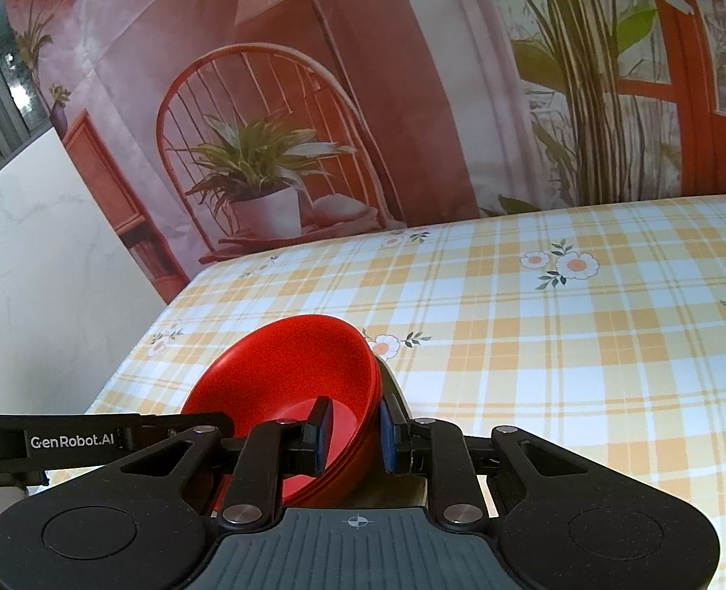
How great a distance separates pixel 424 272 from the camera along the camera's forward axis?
359 mm

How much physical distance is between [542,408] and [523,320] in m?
0.08

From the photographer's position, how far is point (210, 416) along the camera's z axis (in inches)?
6.87

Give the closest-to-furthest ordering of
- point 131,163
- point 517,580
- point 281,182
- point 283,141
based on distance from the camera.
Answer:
point 517,580, point 283,141, point 281,182, point 131,163

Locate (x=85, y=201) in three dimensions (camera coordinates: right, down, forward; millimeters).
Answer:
(-803, -286, 849)

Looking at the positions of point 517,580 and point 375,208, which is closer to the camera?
point 517,580

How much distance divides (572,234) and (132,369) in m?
0.55

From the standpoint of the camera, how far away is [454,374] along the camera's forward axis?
0.25 metres

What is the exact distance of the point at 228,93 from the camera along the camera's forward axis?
0.48 metres

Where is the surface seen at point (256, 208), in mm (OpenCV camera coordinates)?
(-183, -151, 623)

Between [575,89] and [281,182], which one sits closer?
[575,89]

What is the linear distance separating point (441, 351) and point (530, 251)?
0.14 meters

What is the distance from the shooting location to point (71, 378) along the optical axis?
0.87 m

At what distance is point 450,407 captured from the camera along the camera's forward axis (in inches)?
9.01

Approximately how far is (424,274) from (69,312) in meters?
1.06

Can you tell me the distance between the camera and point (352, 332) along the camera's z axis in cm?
17.4

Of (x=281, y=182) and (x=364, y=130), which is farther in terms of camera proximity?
(x=281, y=182)

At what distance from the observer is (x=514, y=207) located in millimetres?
471

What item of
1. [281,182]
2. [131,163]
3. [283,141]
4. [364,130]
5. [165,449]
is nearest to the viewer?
[165,449]

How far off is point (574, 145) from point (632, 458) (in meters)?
0.37

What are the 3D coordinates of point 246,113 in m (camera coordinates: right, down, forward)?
(-0.174, -0.277, 0.503)

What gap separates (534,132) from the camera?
391 millimetres

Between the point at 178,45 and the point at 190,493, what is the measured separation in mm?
631
